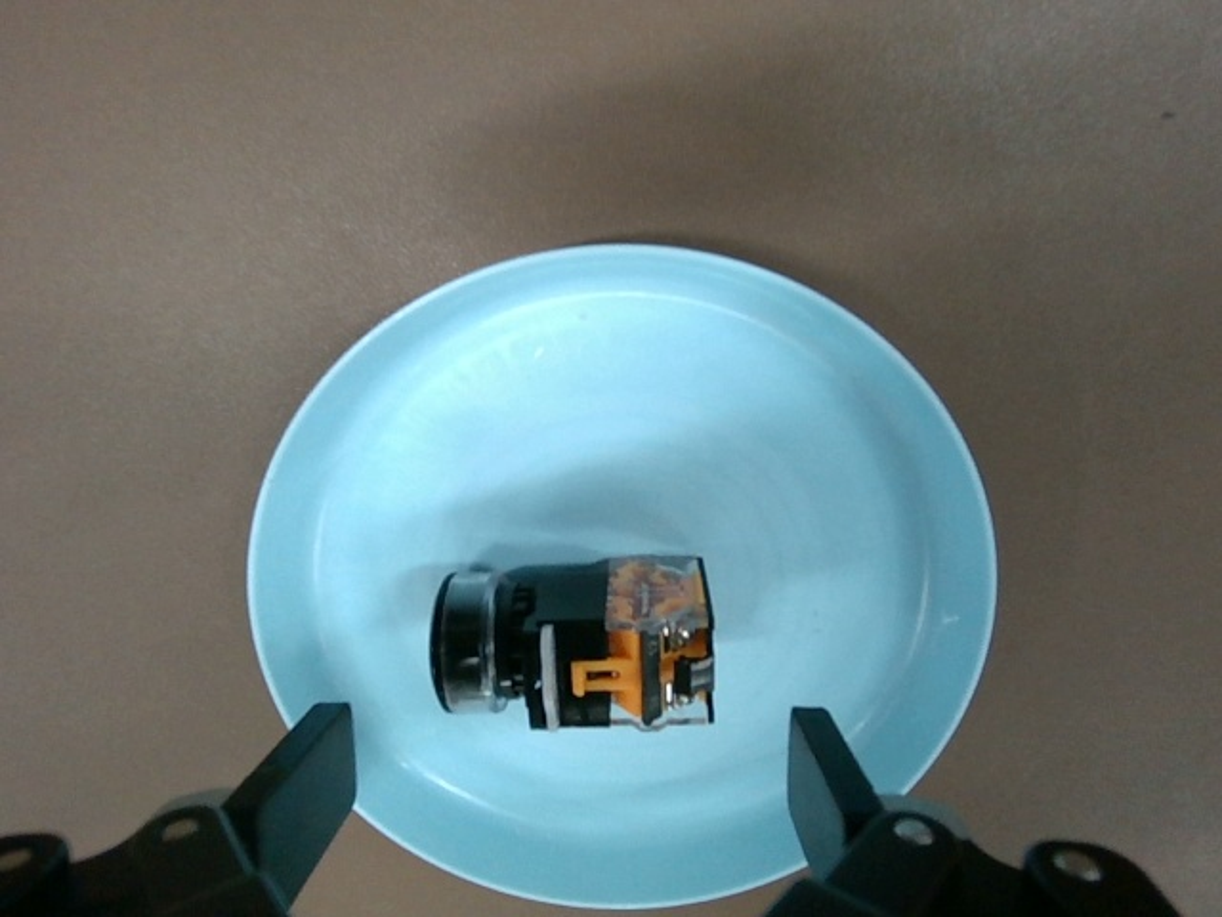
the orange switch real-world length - 0.066 m
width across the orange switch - 0.040 m
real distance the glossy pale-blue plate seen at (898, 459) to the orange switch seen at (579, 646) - 0.089 m
